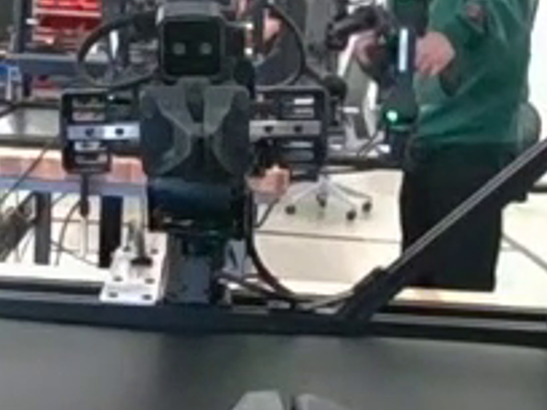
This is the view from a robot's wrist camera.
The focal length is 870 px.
Query: I'm trying to tell which is farther from the camera, point (x=89, y=397) or point (x=382, y=269). Tell me briefly.
Result: Point (x=382, y=269) sits farther back.
Query: What's the range from the camera to point (x=140, y=296), in mm? A rough figure will do. Tell me briefly.
Result: 780 mm from the camera.
Query: What distance is point (x=180, y=138) from the camera at, in mm? A rough figure will do. Tell me briefly.
Result: 657 mm, roughly.
Query: What's the range from the camera to point (x=210, y=17), in mm? A rough figure will do. Tell me briefly.
Result: Estimated at 633 mm.
Query: What depth does the camera see point (x=54, y=301) at, in mm? A rough figure will do. Tell me briefly.
Result: The camera is 752 mm from point (x=54, y=301).
Query: how far away is point (x=156, y=202) from point (x=54, y=301)
Give it in mm. A rough figure will do. Tell me briefly.
Result: 126 mm
Query: I want to know how far point (x=382, y=269) is from point (x=140, y=296). Give it in mm. A rough figure will do. Tell me briefly.
Result: 219 mm
